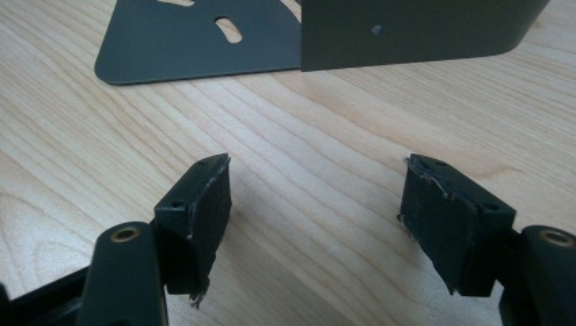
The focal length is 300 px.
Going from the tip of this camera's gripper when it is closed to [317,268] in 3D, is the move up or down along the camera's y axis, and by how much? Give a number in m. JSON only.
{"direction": "down", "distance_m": 0.028}

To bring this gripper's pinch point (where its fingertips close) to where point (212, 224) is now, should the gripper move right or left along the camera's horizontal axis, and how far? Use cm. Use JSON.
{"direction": "left", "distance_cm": 2.9}

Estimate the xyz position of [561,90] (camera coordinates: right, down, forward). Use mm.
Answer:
(123, -33, 132)

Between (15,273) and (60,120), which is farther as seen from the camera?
(60,120)

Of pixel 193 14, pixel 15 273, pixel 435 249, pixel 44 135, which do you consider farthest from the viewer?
pixel 193 14

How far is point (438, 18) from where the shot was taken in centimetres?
12.0

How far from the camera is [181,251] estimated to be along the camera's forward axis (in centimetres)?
6.6

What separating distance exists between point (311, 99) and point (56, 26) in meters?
0.15

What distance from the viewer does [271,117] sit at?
129 mm

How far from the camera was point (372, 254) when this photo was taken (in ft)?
0.33

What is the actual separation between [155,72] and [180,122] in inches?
1.36

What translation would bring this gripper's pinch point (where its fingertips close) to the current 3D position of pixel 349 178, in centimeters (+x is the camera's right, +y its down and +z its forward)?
(1.5, 0.0, 0.1)

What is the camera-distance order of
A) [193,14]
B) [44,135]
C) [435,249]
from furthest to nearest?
[193,14], [44,135], [435,249]

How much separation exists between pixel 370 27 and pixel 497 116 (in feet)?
0.22

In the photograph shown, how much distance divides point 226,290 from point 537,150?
13.0 cm

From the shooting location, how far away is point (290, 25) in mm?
158

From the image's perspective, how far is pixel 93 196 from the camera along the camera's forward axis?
0.370 feet

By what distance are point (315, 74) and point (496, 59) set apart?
89 mm

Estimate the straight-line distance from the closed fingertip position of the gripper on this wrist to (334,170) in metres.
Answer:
0.01

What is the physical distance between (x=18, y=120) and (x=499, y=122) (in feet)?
0.69

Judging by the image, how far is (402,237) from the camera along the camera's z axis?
0.333 ft

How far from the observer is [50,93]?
141 mm

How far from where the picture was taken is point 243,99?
135 millimetres

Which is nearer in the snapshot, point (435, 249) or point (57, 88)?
point (435, 249)

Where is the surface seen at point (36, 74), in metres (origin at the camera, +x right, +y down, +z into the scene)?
(-0.127, -0.045, 0.147)

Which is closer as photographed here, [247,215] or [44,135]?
[247,215]

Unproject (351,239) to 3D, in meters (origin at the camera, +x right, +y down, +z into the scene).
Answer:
(0.022, 0.027, 0.102)
